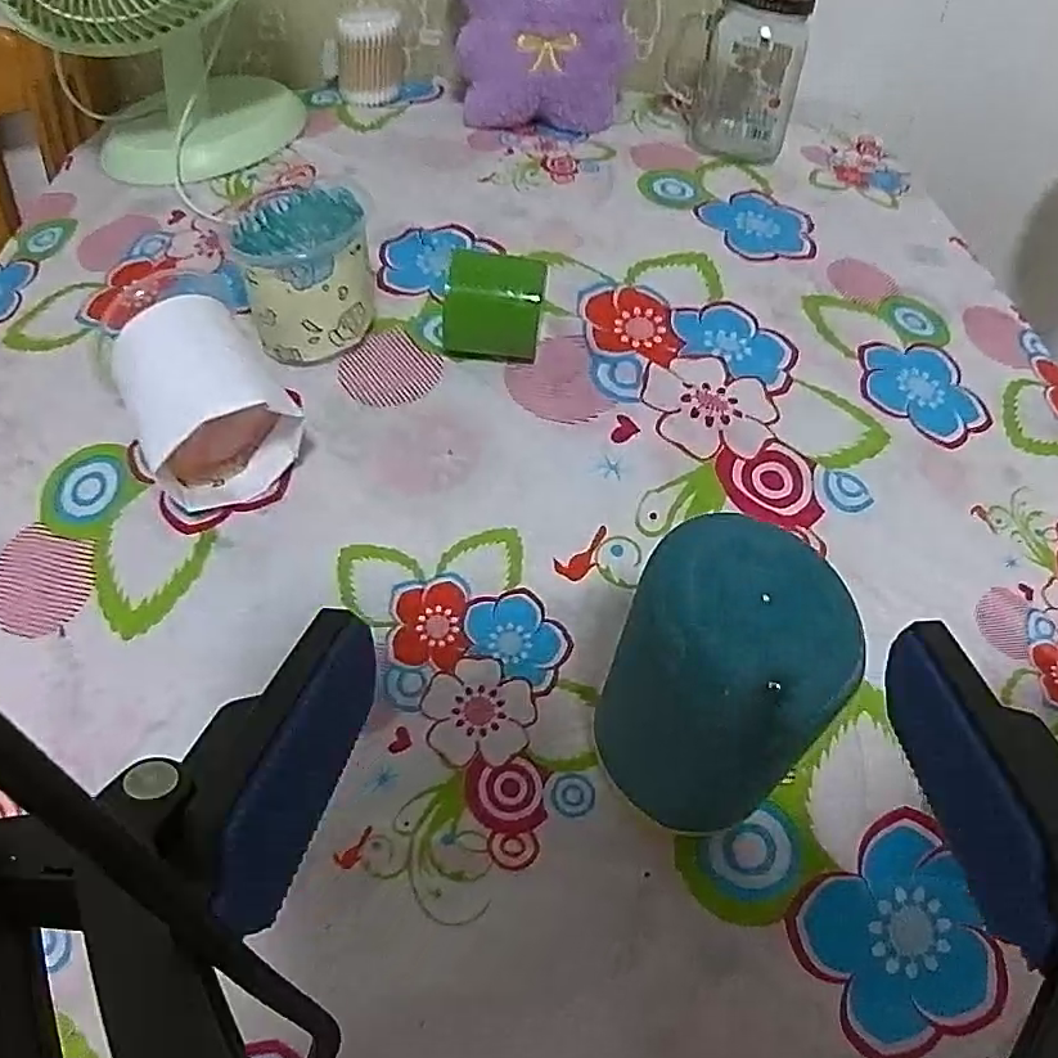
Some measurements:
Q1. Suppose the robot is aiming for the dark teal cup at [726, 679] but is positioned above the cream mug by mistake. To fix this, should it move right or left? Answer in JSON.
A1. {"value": "right"}

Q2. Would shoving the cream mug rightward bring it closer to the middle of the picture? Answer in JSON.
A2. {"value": "yes"}

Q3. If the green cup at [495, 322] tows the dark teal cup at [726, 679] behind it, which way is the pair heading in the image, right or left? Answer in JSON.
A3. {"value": "left"}

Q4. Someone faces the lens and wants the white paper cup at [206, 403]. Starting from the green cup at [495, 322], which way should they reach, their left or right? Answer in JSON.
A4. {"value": "right"}

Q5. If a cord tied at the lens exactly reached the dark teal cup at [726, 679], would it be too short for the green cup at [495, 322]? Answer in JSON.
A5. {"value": "yes"}

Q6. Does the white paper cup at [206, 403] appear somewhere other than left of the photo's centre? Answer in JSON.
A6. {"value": "no"}

